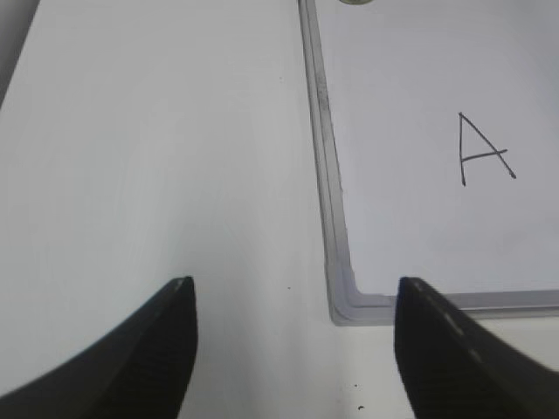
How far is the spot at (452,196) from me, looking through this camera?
386 millimetres
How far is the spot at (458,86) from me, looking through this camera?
456 millimetres
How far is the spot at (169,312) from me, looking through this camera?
98 millimetres
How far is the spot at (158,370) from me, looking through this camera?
92 millimetres
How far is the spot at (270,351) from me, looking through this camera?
326 millimetres
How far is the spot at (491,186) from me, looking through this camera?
390 millimetres
